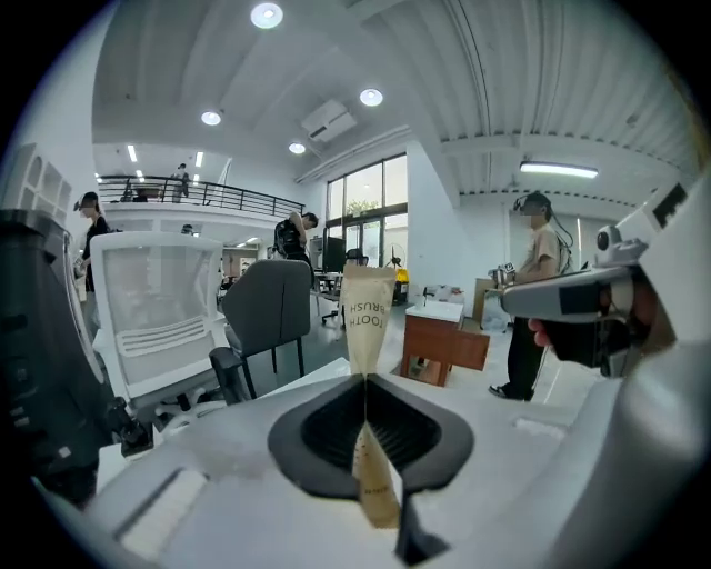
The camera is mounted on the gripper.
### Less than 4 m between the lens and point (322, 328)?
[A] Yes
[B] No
[A]

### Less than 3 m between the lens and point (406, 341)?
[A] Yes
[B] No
[A]

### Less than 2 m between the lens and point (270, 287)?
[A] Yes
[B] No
[A]

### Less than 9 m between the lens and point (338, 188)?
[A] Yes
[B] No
[A]

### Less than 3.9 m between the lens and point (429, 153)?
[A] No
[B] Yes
[B]

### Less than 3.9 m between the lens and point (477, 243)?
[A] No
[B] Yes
[B]

